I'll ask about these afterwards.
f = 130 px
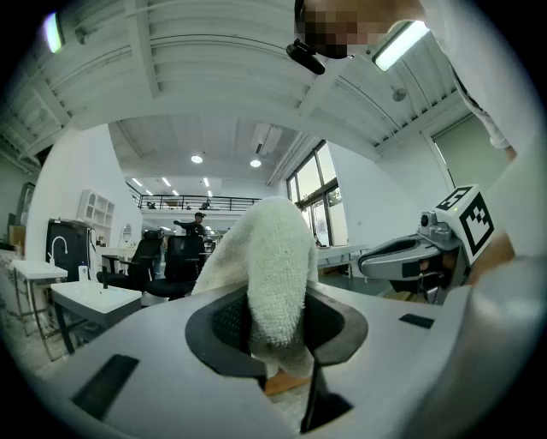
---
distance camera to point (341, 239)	4.0 m
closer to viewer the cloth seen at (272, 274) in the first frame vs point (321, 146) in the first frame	the cloth seen at (272, 274) in the first frame
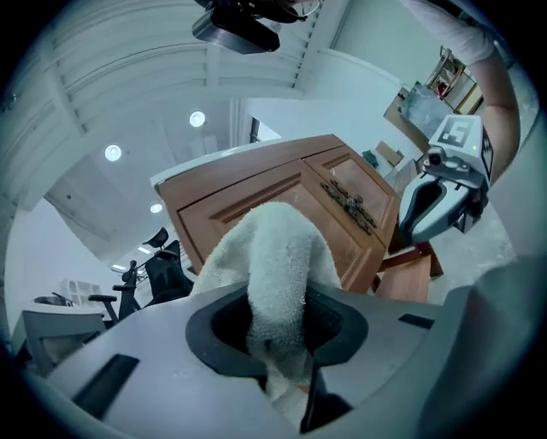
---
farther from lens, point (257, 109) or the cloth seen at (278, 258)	point (257, 109)
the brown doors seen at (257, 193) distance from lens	0.2 m
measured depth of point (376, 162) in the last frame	1.8 m
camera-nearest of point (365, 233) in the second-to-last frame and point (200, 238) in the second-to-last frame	point (200, 238) in the second-to-last frame
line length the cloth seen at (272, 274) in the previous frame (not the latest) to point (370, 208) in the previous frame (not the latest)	3.5 m
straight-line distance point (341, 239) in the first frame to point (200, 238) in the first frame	4.1 m
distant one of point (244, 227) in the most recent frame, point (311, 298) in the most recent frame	point (244, 227) in the most recent frame
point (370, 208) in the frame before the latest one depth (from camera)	2.7 m
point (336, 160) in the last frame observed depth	0.3 m
